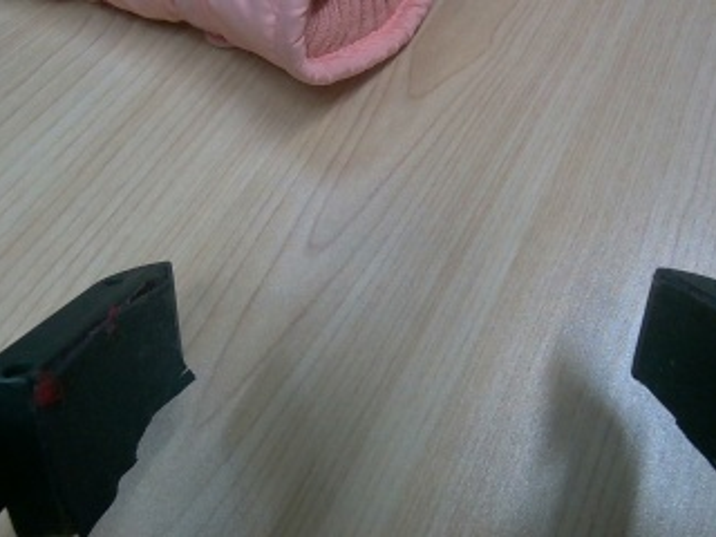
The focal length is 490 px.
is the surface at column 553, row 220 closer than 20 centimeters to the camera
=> Yes.
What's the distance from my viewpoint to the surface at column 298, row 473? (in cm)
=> 10.3 centimeters from the camera.
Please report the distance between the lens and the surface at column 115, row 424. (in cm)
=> The depth is 7.2 centimeters.
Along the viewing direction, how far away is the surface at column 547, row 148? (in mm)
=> About 136 millimeters from the camera.
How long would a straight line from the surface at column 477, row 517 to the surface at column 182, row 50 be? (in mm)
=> My estimate is 170 millimeters.
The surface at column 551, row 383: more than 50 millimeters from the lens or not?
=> Yes.
